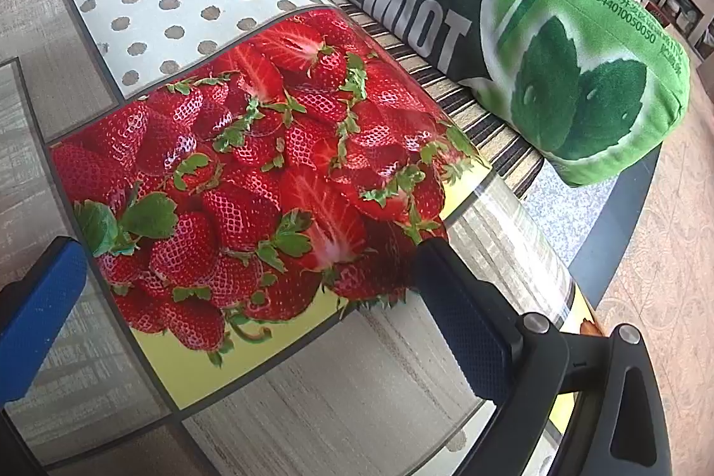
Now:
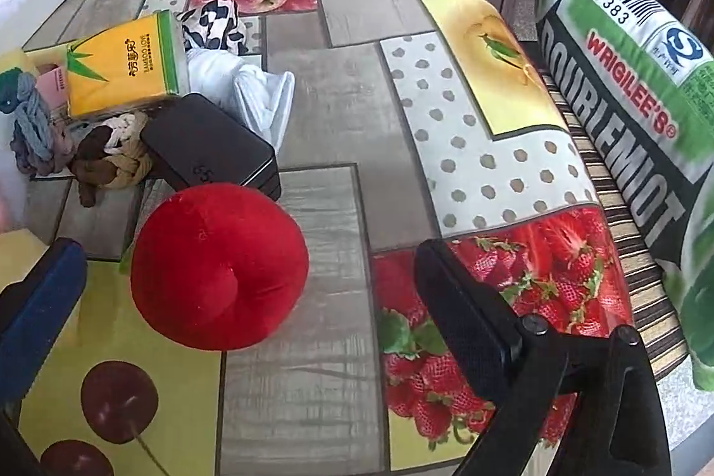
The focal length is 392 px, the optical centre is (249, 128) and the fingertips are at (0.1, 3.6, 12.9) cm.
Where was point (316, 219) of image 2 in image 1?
out of view
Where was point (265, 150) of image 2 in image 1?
out of view
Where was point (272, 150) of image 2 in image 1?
out of view
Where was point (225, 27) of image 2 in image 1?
out of view
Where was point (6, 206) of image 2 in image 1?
out of view
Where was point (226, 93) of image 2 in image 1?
out of view
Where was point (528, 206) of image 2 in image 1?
[230, 28]
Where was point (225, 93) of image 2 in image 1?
out of view
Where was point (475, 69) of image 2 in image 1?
out of view
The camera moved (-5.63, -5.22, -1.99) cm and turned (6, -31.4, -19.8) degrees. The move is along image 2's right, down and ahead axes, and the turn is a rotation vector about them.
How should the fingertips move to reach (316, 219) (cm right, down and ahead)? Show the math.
In image 1: out of view, so can't triangulate
Depth by eye ≈ 19.3 cm
Right of the camera ≈ 3.4 cm
Down from the camera ≈ 4.6 cm
Offset = (right, down, depth) - fingertips = (3.4, 4.6, 19.3) - (0.1, 3.6, 12.9) = (3.3, 1.0, 6.4) cm
Would the fingertips close on that exact spot? no
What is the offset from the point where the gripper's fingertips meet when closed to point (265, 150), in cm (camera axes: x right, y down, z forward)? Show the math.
In image 1: out of view, so can't triangulate
Depth by eye ≈ 18.0 cm
Right of the camera = (x - centre x) × depth / focal length = (265 - 249) × 18.0 / 392 = 0.7 cm
Down from the camera = (y - centre y) × depth / focal length = (150 - 128) × 18.0 / 392 = 1.0 cm
Offset = (right, down, depth) - fingertips = (0.7, 1.0, 18.0) - (0.1, 3.6, 12.9) = (0.6, -2.6, 5.1) cm
Would the fingertips close on that exact spot? no
